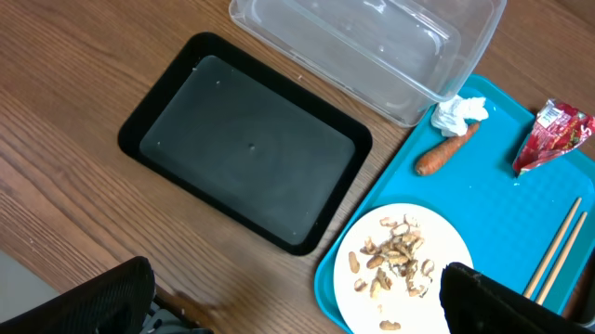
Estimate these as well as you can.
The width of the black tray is 191 mm.
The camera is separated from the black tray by 399 mm.
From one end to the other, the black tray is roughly 275 mm.
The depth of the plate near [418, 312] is 383 mm.
